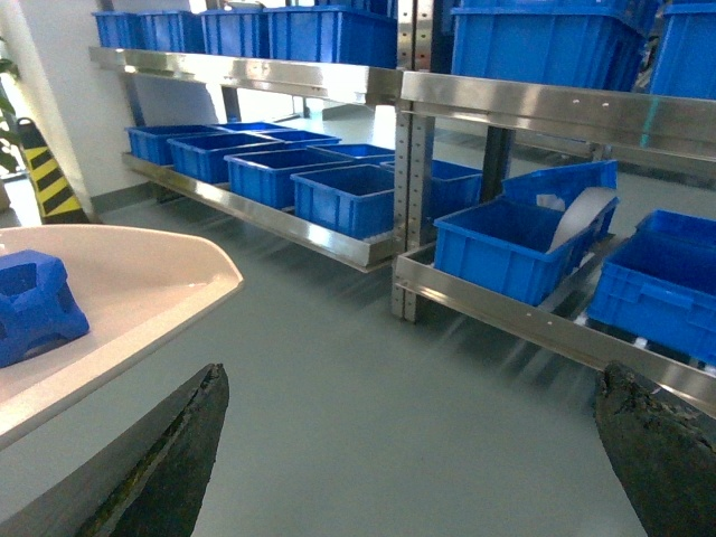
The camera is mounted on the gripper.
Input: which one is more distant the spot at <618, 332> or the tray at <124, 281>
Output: spot at <618, 332>
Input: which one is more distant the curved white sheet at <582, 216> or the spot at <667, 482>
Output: curved white sheet at <582, 216>
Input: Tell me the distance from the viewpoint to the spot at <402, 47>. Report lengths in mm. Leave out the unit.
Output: 1275
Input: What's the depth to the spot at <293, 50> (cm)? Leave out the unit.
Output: 140.7
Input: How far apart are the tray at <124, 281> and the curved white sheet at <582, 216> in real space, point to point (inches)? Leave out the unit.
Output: 57.1
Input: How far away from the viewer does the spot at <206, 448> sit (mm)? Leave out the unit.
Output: 89
